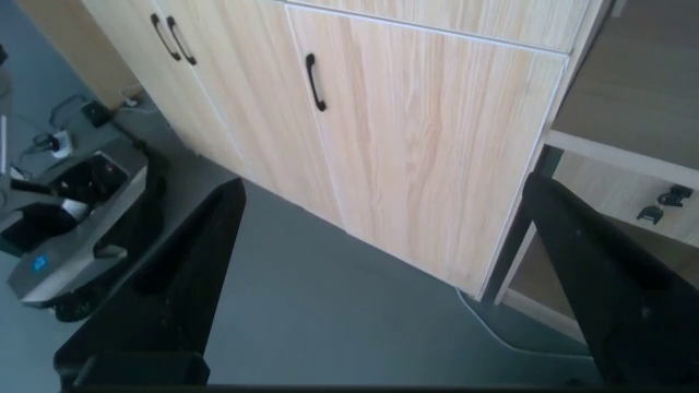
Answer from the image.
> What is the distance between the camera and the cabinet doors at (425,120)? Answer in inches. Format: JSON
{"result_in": 23.5}
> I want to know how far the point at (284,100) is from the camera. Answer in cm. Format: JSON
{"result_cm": 77.8}
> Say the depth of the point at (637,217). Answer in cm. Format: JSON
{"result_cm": 49.6}
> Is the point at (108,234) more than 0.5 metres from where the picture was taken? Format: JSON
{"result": true}
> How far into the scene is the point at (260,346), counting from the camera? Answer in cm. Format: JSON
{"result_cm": 102.5}
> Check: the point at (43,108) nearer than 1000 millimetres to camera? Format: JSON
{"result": false}
